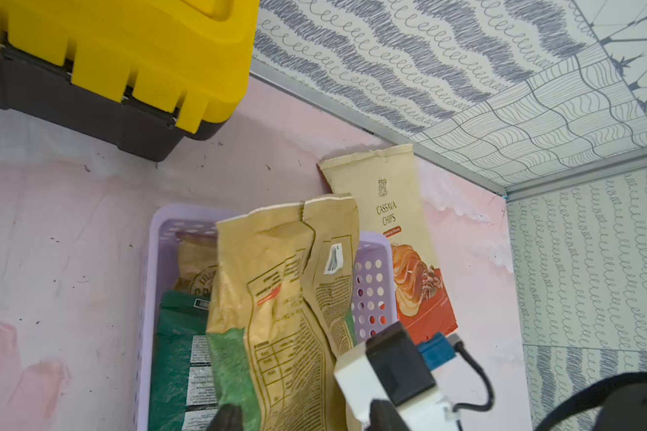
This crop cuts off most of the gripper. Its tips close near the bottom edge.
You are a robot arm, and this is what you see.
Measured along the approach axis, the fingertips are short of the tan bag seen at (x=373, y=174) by 406 mm.
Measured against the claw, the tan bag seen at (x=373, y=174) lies right.
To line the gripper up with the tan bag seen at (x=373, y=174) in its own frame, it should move 98 mm right and 61 mm down.
